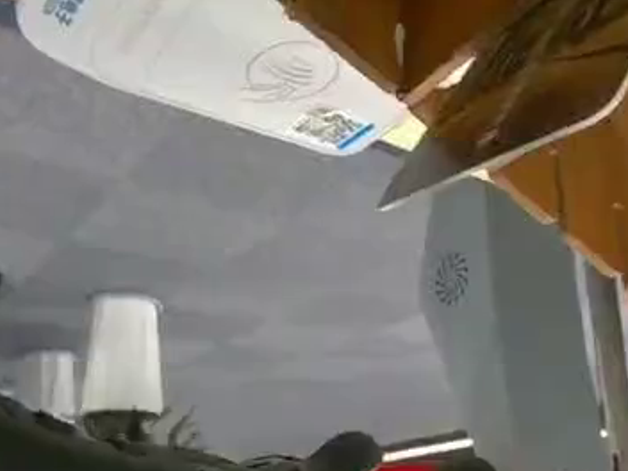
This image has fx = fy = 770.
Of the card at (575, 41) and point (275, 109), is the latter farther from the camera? yes
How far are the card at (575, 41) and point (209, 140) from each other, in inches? Roughly 71.5 in.
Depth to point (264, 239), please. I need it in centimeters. That's 250.5 cm.
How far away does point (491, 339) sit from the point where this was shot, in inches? The depth is 45.7 in.
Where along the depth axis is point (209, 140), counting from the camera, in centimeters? About 190.3 cm from the camera.
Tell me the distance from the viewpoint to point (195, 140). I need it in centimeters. 190.6 cm, roughly.
